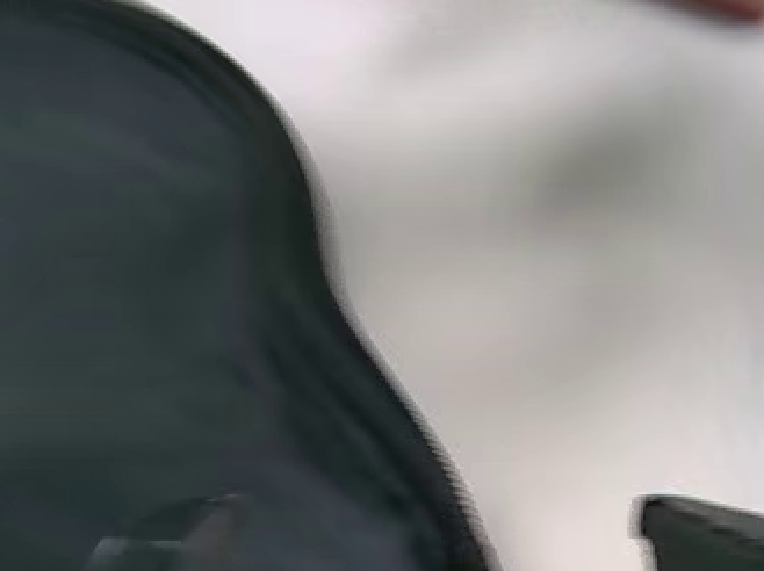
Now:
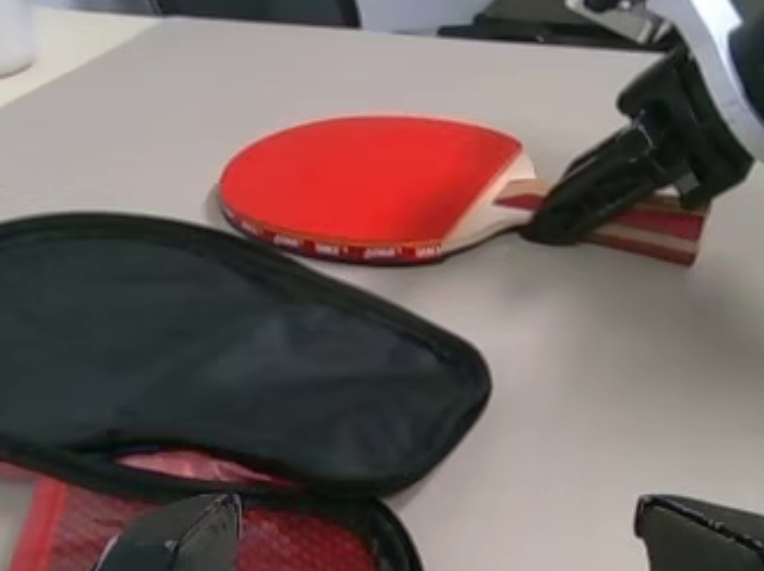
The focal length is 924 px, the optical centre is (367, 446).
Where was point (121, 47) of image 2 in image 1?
out of view
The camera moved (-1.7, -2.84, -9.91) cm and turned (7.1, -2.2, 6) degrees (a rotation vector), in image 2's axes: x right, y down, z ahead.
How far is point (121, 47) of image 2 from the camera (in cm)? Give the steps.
Match in image 1: out of view, so can't triangulate
Depth ~ 75.0 cm
